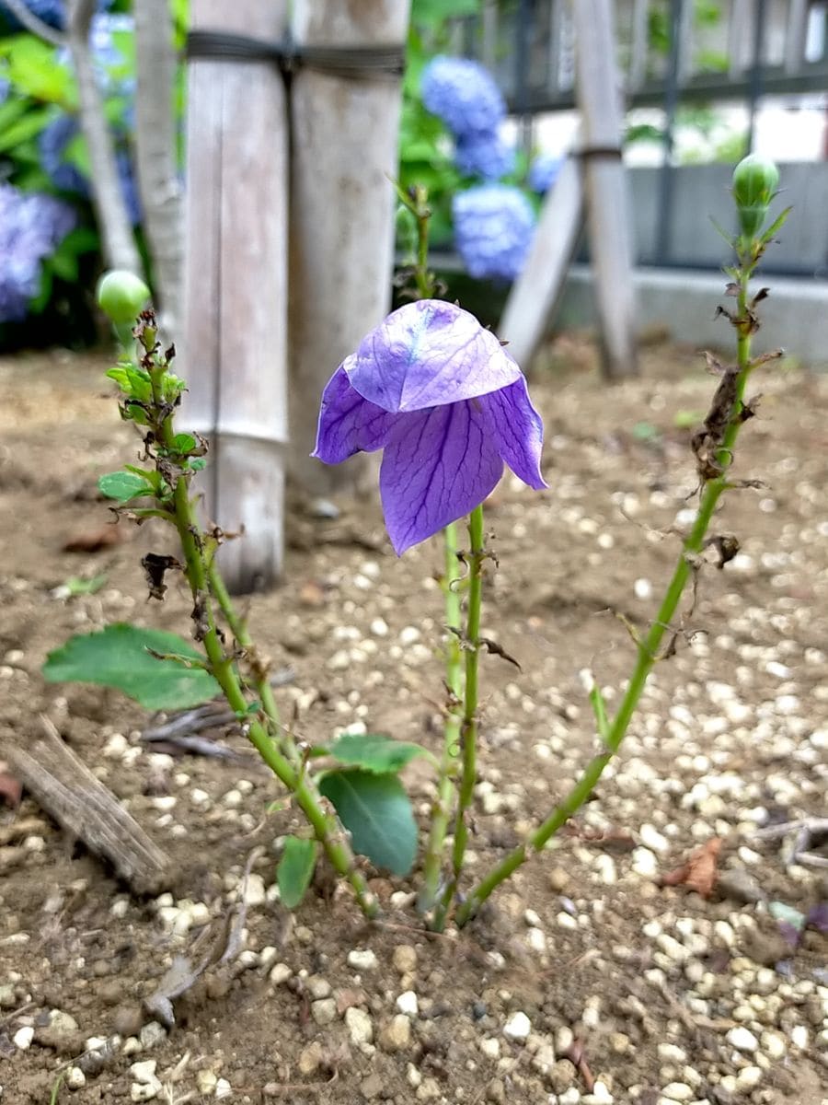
- Which of the serrated leaf at x=133, y=667 and the green flower stem at x=642, y=647 is the physically bigger object?
= green flower stem
- Would the purple balloon flower at x=431, y=416 make it through a 9 cm-wide passage? Reply YES or NO.
= YES.
- Looking at this photo, what's the depth of the purple balloon flower at x=431, y=416? Use cm. Digits only.
= 34
- how wide the serrated leaf at x=133, y=667 is? Use cm. Digits only.
= 2
